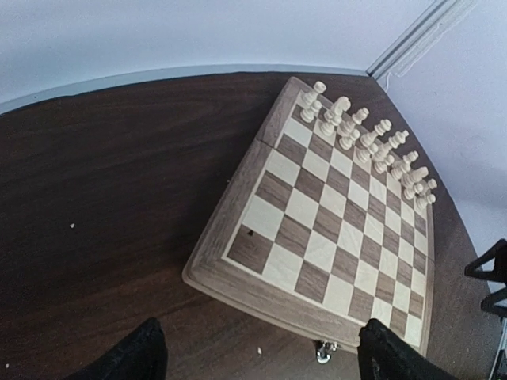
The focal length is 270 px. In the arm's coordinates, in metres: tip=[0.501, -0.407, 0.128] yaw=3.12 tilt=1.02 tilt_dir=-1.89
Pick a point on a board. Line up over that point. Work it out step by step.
Board: pixel (314, 245)
Going straight down, the gripper lands at: (199, 333)
Error right in the picture: about 0.088 m
Error up in the picture: about 0.078 m
Picture right, in the arm's axes = (cos(yaw), sin(yaw)) = (cos(3.12), sin(3.12)) = (-1.000, 0.022)
Picture up, in the arm's axes = (-sin(yaw), cos(yaw)) = (-0.022, -1.000)
Move = error right * picture right + error up * picture up = 0.088 * (-1.000, 0.022) + 0.078 * (-0.022, -1.000) = (-0.090, -0.076) m
New position = tip + move = (0.501, -0.407) + (-0.090, -0.076) = (0.411, -0.483) m
Length of the move = sqrt((-0.090)^2 + (-0.076)^2) = 0.118 m
Lined up before moving (within 0.02 m)? 0.118 >= 0.02, so no
